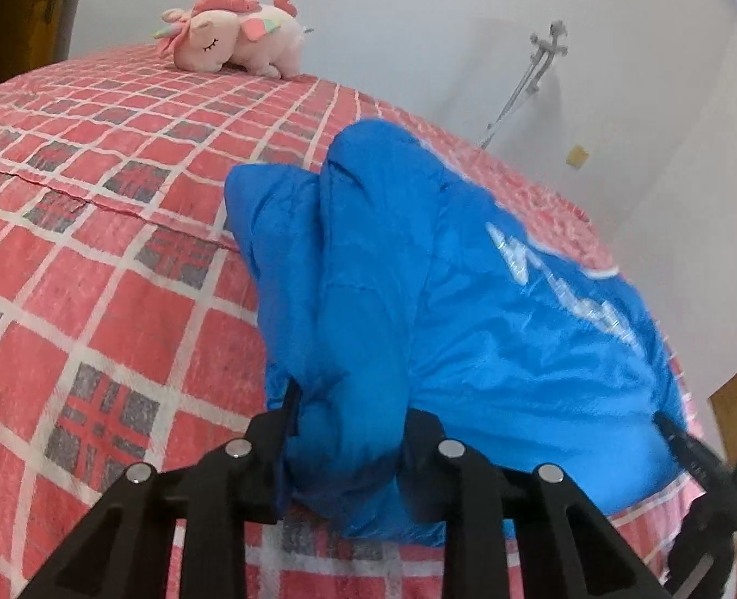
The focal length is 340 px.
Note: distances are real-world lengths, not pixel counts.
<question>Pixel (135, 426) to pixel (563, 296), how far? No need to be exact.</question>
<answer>I'd say 25 cm.</answer>
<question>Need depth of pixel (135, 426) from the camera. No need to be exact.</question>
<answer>That's 9 cm.</answer>
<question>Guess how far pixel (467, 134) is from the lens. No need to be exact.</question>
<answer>Roughly 115 cm from the viewpoint.</answer>
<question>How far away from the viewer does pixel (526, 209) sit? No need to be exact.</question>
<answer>Estimated at 55 cm.</answer>
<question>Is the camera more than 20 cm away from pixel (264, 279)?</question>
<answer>No.</answer>
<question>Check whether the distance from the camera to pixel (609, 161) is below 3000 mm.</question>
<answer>Yes.</answer>
